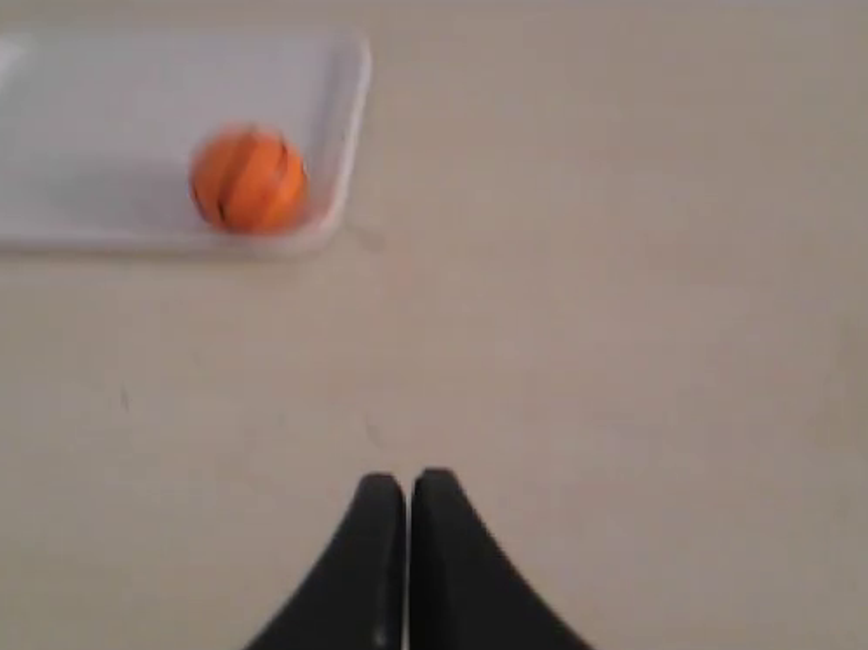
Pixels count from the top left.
[INFO] the orange ball vs the tray nearer camera: The orange ball.
[INFO] point-to-point distance the orange ball seen at (250, 180)–the tray seen at (47, 140): 21 cm.
[INFO] breadth of the orange ball: 6 cm.
